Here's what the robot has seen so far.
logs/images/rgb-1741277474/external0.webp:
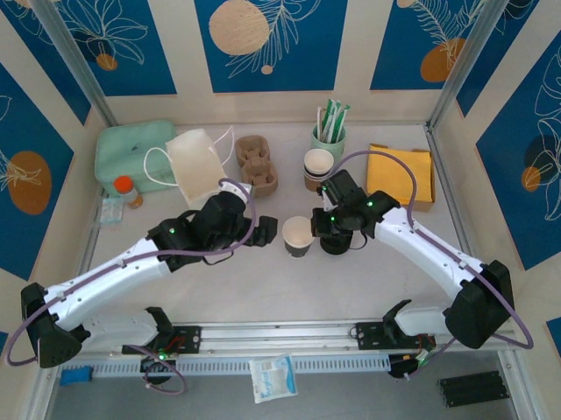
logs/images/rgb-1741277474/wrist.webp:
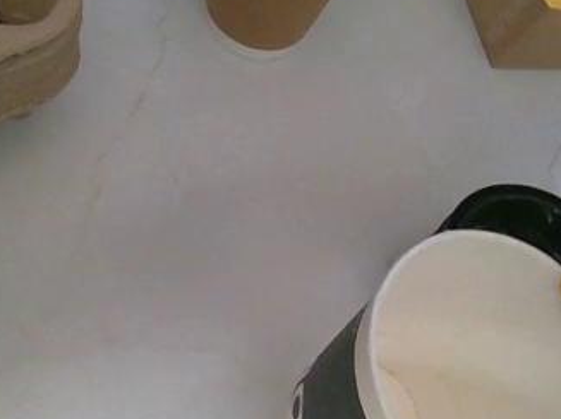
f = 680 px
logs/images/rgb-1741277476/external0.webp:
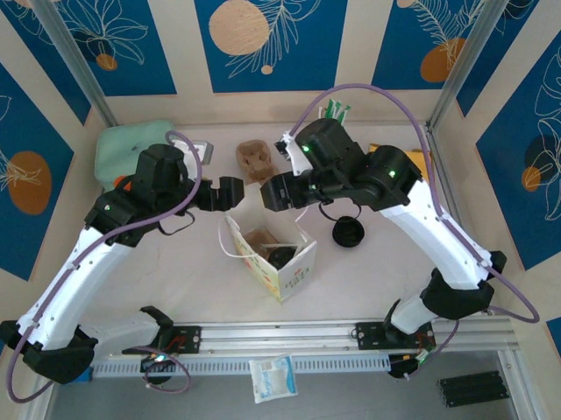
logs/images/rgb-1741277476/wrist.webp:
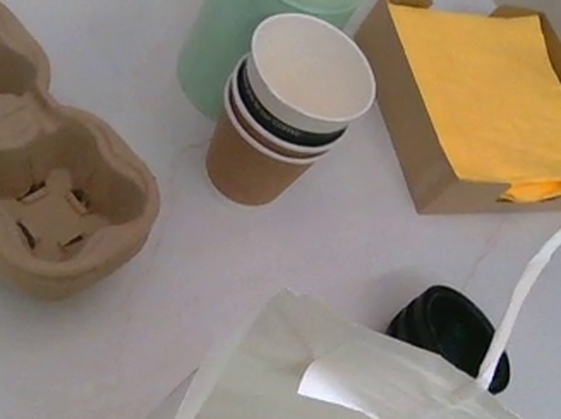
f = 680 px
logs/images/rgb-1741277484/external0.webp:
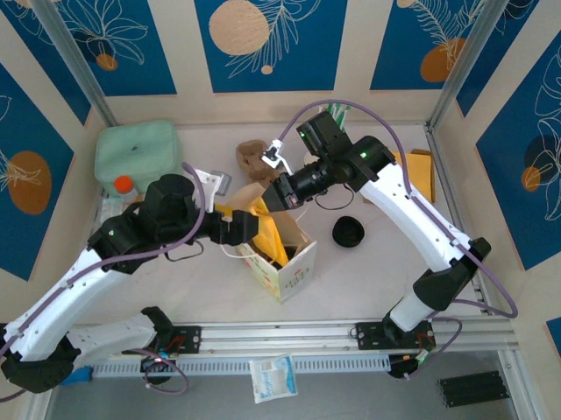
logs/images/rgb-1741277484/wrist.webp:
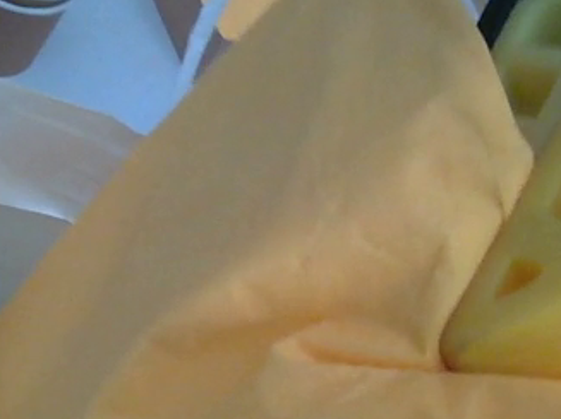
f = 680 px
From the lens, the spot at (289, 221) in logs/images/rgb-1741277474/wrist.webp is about 37.2cm away.
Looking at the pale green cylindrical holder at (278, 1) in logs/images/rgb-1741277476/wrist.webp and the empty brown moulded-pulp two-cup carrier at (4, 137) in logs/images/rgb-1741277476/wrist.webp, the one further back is the pale green cylindrical holder.
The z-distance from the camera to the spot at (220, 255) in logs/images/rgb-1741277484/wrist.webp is 9.1cm.
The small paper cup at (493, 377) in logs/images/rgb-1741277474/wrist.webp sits 24.6cm from the camera.
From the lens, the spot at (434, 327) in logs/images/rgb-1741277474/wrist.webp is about 25.2cm away.
